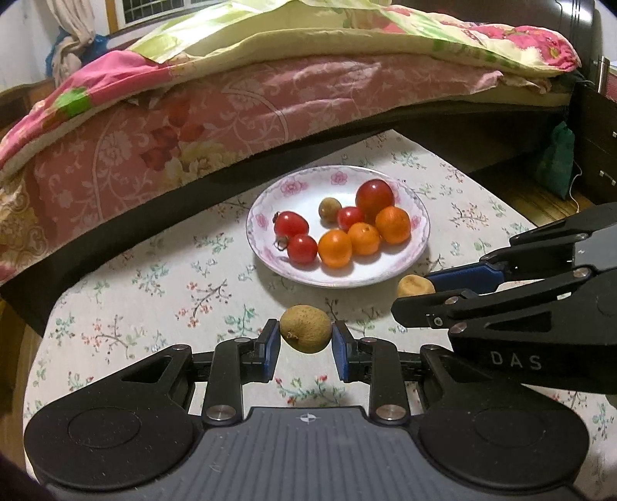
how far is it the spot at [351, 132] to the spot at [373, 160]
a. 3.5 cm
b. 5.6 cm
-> b
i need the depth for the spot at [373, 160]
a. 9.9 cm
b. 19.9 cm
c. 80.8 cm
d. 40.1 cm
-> d
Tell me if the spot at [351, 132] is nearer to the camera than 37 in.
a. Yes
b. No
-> a
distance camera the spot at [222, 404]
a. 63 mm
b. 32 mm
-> a
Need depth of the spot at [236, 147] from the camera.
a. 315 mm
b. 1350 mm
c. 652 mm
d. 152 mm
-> a
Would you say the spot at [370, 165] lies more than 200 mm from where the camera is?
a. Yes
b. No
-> a
